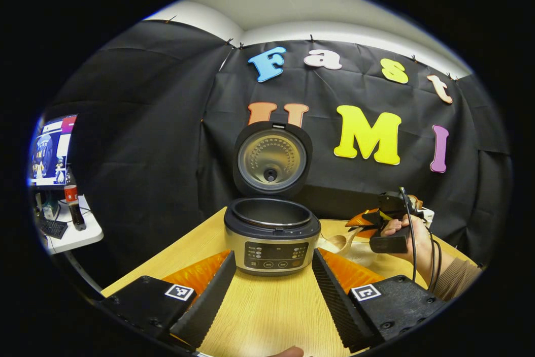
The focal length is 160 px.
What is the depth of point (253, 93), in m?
0.74
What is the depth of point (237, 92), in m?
0.75
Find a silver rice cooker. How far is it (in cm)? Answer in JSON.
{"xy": [271, 224], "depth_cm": 26.7}
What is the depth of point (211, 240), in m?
0.41
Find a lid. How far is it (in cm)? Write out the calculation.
Position in the image: (271, 163)
Endpoints: (234, 158), (310, 159)
Apparent size = √((310 − 234)² + (159 − 158)²) = 76 px
True size ≈ 19.5 cm
Distance from the camera = focal length × true size ÷ apparent size = 160 × 19.5 ÷ 76 = 41.1 cm
